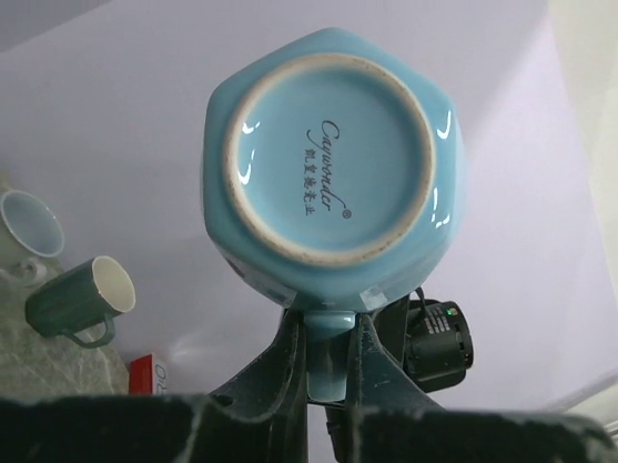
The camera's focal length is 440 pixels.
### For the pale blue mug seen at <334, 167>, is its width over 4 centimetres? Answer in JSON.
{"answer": true}

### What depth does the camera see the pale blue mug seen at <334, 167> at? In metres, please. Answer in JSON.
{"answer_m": 0.107}

